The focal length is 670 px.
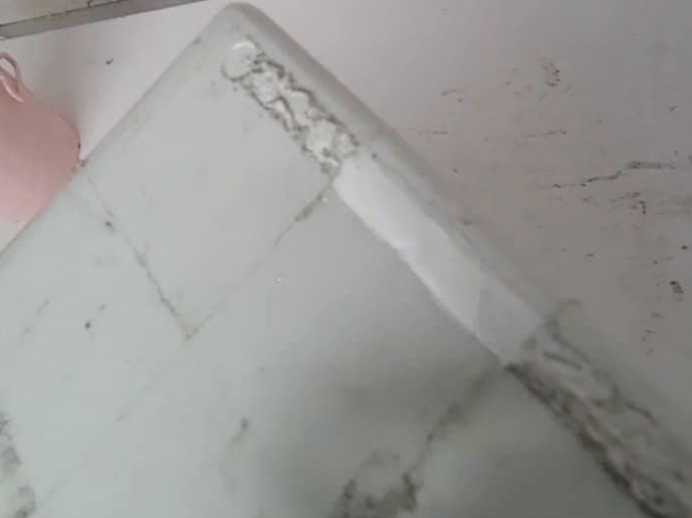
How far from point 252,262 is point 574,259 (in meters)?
0.255

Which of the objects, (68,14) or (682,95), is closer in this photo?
(682,95)

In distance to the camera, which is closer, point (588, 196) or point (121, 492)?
point (121, 492)

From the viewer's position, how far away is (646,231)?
348mm

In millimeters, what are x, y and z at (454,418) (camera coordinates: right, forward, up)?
(16, 111, -23)

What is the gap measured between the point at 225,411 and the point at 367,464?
0.096 ft

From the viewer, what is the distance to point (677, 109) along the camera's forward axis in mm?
363

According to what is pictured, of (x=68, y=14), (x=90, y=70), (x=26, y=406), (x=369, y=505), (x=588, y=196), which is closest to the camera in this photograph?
(x=369, y=505)

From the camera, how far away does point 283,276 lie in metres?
0.131

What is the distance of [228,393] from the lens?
4.99 inches

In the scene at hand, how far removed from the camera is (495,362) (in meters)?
0.111

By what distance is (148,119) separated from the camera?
161 mm

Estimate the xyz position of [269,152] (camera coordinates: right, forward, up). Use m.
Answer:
(-0.017, 0.143, 0.022)

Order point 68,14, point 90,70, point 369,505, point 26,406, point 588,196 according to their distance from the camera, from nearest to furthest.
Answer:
point 369,505
point 26,406
point 588,196
point 90,70
point 68,14

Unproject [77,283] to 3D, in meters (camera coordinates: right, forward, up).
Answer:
(-0.063, 0.150, -0.005)

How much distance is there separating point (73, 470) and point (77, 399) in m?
0.014

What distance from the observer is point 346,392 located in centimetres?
11.9

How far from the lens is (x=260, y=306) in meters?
0.130

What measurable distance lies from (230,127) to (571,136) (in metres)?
0.270

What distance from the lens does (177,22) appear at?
513mm

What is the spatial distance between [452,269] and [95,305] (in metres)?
0.080

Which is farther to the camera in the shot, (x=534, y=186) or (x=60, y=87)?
(x=60, y=87)
